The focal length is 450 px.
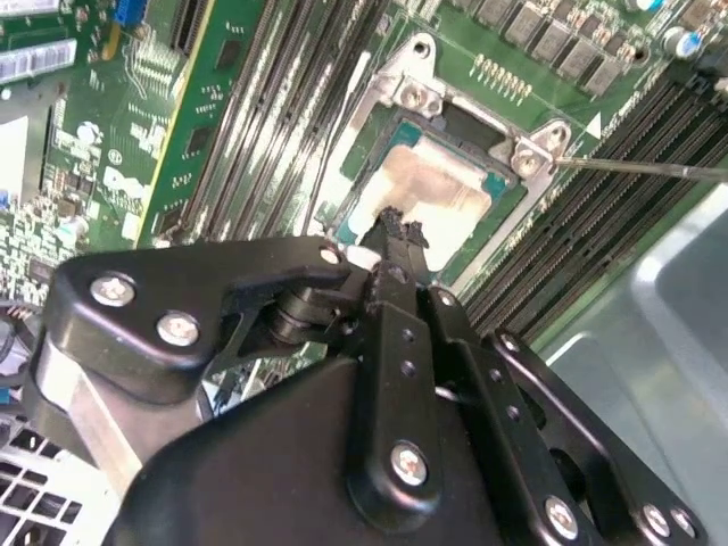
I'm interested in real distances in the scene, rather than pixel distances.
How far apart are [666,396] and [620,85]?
10.4 centimetres

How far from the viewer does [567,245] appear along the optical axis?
6.95 inches

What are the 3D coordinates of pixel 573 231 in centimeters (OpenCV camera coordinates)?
(8.2, -1.5, 17.3)

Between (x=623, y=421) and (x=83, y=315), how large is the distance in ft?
0.560

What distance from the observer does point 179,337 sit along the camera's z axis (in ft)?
0.221

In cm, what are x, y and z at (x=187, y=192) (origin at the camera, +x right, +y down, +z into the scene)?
(-6.4, -2.9, 16.5)

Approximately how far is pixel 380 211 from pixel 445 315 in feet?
0.211

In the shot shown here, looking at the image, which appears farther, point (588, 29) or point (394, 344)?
point (588, 29)

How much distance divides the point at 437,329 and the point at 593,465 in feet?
0.144

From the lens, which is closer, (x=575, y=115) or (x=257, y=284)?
(x=257, y=284)

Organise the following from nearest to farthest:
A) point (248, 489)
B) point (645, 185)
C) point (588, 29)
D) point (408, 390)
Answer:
point (248, 489) < point (408, 390) < point (588, 29) < point (645, 185)

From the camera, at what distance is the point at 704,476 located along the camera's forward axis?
12.9cm

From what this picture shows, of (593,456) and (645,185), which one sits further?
(645,185)

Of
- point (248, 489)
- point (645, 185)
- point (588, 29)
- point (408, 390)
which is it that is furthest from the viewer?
point (645, 185)

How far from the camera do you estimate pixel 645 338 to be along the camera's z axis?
167 mm

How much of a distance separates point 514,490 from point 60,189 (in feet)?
0.638

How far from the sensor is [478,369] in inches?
3.70

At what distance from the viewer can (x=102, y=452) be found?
0.204 feet

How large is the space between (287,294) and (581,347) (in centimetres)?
14.4

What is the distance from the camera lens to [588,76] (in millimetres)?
143

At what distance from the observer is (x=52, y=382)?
68mm

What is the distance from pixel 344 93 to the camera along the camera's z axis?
0.153 metres

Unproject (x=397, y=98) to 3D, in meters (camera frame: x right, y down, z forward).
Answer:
(0.012, -0.057, 0.149)
